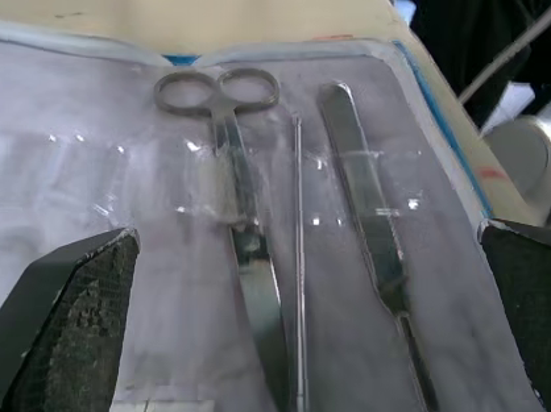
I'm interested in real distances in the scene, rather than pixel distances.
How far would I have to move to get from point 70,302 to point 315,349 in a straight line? around 6.0 cm
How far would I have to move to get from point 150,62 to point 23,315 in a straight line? around 14.9 cm
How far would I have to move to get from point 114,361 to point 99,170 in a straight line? around 7.8 cm
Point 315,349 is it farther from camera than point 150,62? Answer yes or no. no
